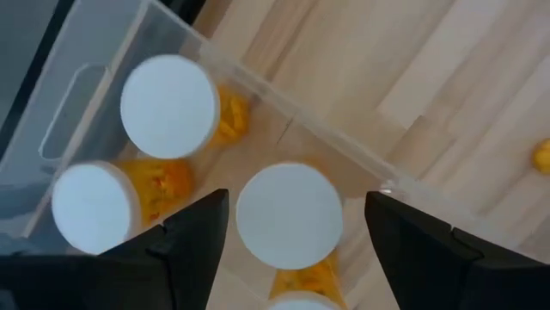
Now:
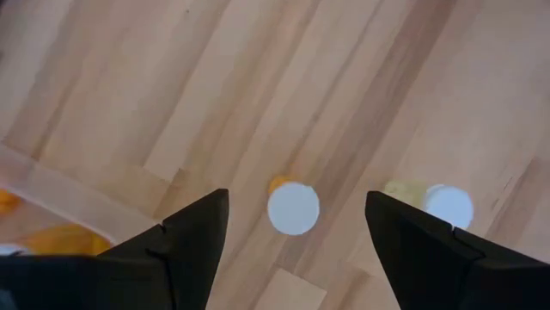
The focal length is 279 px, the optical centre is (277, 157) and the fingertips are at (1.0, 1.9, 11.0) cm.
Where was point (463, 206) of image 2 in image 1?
out of view
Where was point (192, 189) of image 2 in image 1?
[432, 140]
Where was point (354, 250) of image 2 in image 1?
out of view
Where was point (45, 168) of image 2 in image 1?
[277, 92]
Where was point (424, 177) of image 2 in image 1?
out of view
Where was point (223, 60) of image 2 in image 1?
out of view
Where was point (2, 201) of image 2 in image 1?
[234, 126]
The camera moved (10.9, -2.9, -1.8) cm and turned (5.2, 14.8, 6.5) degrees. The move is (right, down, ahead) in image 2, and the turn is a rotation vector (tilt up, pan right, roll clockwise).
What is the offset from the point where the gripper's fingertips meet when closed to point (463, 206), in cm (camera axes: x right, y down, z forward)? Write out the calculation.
Match in image 1: out of view, so can't triangulate
Depth by eye ≈ 14.4 cm
Right of the camera = (x − centre x) × depth ÷ focal length = (463 − 277) × 14.4 ÷ 279 = 9.6 cm
Down from the camera = (y − centre y) × depth ÷ focal length = (206 − 157) × 14.4 ÷ 279 = 2.5 cm
From the fingertips = (right, down, depth) − fingertips = (9.6, 2.5, 14.4) − (1.0, 1.9, 11.0) = (8.6, 0.6, 3.4) cm
If I closed now, would that point be between the fingertips? no
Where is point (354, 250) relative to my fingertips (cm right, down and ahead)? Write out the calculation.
Match in image 1: out of view, so can't triangulate
Depth by eye ≈ 20.6 cm
Right of the camera = (x − centre x) × depth ÷ focal length = (354 − 277) × 20.6 ÷ 279 = 5.7 cm
Down from the camera = (y − centre y) × depth ÷ focal length = (250 − 157) × 20.6 ÷ 279 = 6.9 cm
From the fingertips = (right, down, depth) − fingertips = (5.7, 6.9, 20.6) − (1.0, 1.9, 11.0) = (4.7, 5.0, 9.6) cm
If I closed now, would that point be between the fingertips? no
